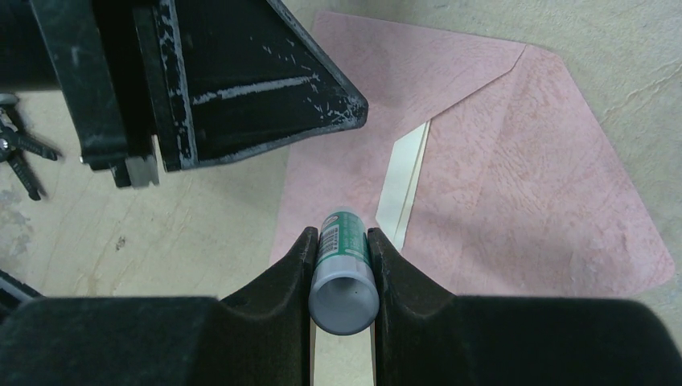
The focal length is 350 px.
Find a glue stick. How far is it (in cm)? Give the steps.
Position in the image: (344, 295)
Opposite edges: (314, 271), (371, 271)
Size in pixels = 371 − 314 = 57 px
Real size ≈ 1.7 cm
Distance from the camera = focal length × real size / size in pixels = 350 × 1.7 / 57 = 10.4 cm
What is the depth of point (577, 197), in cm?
17.3
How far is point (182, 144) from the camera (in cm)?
10.7
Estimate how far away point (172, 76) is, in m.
0.10
